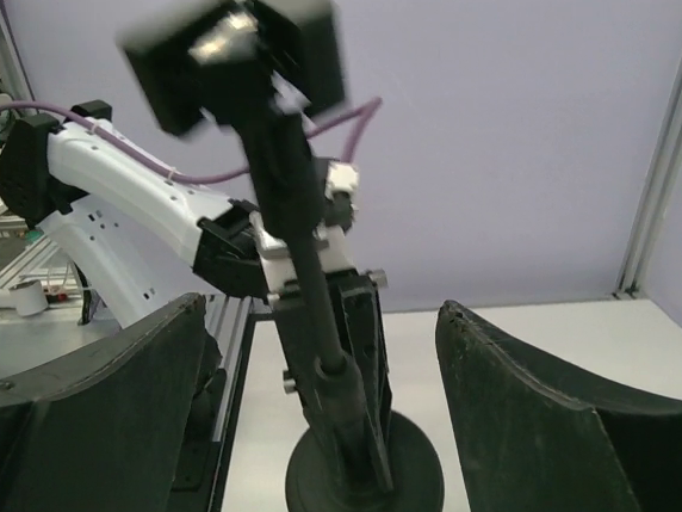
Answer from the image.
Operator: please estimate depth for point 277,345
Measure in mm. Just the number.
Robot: 766
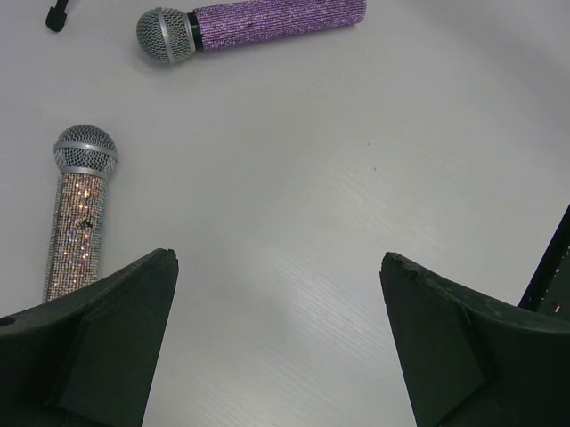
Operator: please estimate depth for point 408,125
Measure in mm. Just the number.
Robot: 383
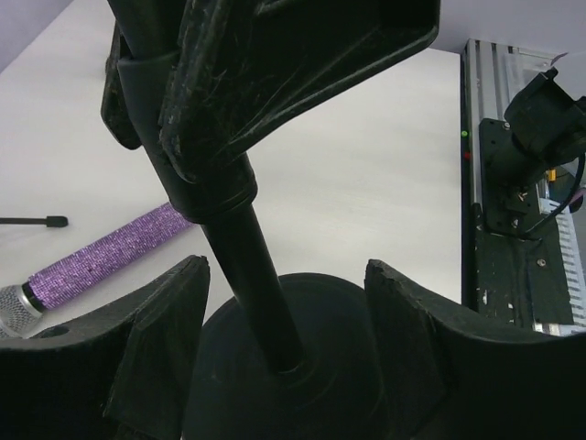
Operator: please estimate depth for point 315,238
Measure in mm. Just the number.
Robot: 432
